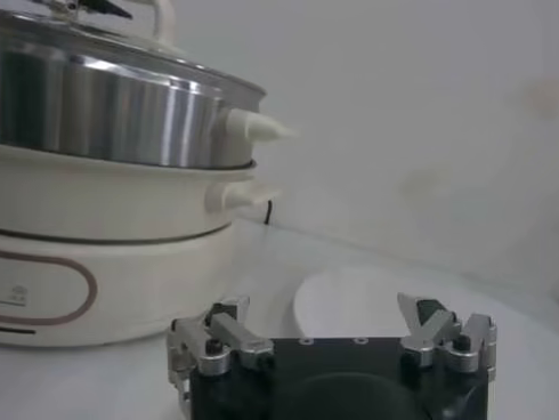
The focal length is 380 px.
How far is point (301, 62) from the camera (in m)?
0.672
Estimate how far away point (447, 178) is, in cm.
65.2
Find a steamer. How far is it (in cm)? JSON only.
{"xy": [88, 115], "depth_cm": 23.5}
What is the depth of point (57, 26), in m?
0.219
